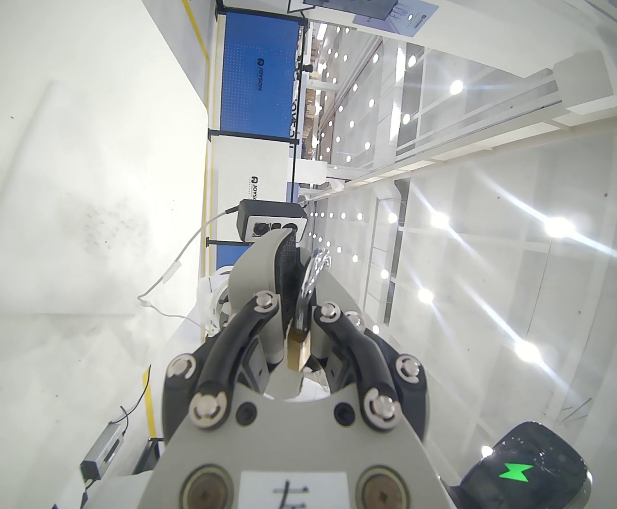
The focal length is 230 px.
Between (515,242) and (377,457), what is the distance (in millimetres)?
4017

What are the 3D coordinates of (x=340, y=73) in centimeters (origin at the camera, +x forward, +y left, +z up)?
(631.2, -115.4, 513.6)

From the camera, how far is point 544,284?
2585 mm

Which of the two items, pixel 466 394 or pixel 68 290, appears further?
pixel 466 394

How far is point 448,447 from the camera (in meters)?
3.713

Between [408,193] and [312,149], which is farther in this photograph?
[312,149]

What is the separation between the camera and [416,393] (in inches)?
2.96

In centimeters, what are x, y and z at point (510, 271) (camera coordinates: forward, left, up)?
(297.2, -284.2, -22.8)

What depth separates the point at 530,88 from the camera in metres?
2.376

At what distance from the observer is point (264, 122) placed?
84.05 inches

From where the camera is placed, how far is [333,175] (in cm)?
604.8

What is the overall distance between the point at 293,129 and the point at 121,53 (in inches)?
86.06

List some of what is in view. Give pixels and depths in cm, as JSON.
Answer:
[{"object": "silver shackle", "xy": [311, 280], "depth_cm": 12.5}, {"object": "lock", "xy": [300, 350], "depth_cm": 12.8}]

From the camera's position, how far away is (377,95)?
551.8cm

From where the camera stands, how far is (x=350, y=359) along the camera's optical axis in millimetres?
85

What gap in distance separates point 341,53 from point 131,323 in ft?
27.180

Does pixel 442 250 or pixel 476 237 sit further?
pixel 442 250

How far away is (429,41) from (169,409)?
2693 mm
